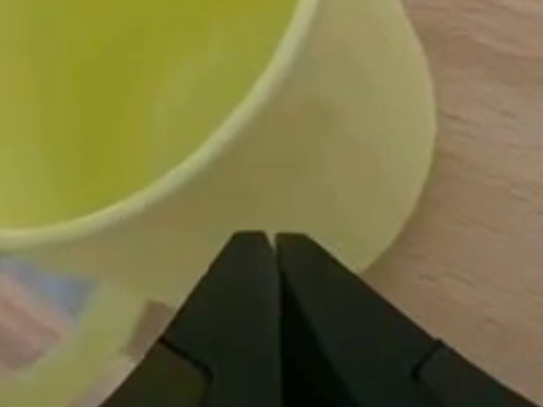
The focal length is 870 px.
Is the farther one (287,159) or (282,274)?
(287,159)

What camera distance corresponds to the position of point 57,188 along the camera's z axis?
0.180 meters

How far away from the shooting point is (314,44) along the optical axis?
11.7 cm

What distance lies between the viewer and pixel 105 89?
7.48 inches

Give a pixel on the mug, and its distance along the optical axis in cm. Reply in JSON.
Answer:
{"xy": [129, 57], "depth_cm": 19.1}

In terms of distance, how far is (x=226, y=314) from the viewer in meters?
0.082

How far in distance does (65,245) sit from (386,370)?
6.2 centimetres

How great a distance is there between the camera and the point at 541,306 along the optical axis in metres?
0.177

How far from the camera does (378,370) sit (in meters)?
0.073

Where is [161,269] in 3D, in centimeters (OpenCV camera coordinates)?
(-1.7, 1.0, 13.7)

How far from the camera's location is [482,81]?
0.193m

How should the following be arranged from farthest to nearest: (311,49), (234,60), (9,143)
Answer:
(234,60) → (9,143) → (311,49)

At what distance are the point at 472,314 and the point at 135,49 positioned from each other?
9.1 cm

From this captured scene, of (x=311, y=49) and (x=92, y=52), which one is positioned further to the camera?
(x=92, y=52)

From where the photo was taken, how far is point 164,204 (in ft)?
0.381

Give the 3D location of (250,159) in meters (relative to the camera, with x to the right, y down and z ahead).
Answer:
(-0.003, -0.006, 0.120)

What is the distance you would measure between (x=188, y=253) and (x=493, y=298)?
0.246ft

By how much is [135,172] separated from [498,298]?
0.271 ft
